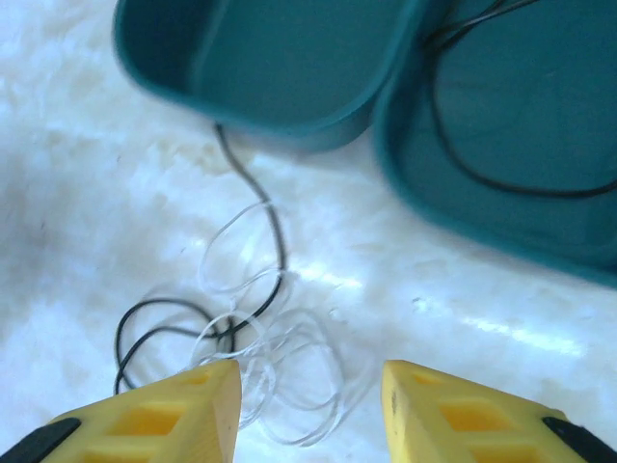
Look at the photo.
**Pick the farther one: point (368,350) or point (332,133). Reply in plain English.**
point (368,350)

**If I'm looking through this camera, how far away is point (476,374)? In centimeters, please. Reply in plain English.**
About 21.6 cm from the camera.

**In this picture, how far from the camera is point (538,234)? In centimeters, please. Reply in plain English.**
Approximately 21.5 cm.

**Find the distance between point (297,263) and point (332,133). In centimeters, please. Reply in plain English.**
About 8.9 cm, straight-line.

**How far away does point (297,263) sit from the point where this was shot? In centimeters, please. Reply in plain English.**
Approximately 24.4 cm.

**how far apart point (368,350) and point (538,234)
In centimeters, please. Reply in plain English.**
Somewhere around 11.9 cm.

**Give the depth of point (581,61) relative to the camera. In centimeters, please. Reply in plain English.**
22.2 cm.

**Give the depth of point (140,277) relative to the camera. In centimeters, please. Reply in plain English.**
Point (140,277) sits about 26.5 cm away.

